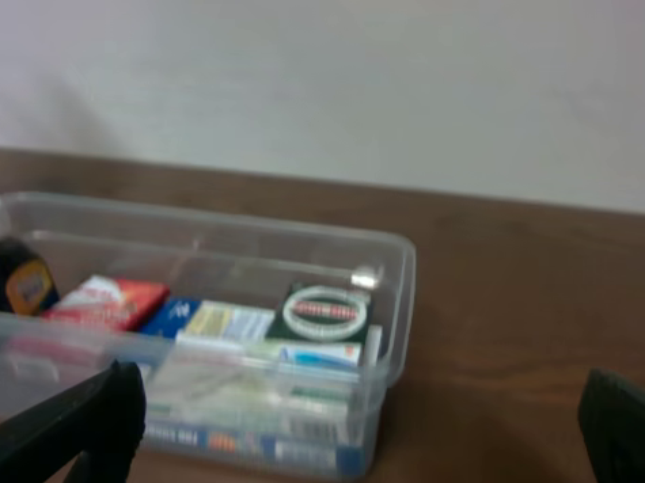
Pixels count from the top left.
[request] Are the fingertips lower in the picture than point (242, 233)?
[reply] Yes.
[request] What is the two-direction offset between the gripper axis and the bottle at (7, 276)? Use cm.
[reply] It's 24.8 cm to the left and 7.8 cm down.
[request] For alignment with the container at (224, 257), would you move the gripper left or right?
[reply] I'd say left.
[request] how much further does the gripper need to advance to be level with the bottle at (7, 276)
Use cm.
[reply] 19.2 cm.
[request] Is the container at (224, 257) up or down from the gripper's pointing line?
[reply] Move the gripper down.
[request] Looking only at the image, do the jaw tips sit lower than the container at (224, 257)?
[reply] Yes.
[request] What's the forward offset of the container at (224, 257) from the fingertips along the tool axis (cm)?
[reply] 23.3 cm forward.
